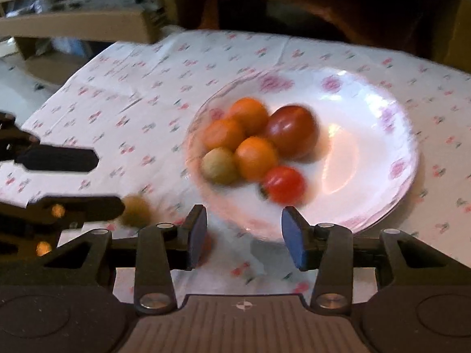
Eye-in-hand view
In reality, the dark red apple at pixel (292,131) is 3.9 centimetres wide.
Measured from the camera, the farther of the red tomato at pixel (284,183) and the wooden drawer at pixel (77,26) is the wooden drawer.
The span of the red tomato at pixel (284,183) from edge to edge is 3.0 centimetres.
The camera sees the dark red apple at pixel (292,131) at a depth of 22.2 centimetres.
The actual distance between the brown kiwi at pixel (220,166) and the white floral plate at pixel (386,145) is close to 13.3 centimetres.
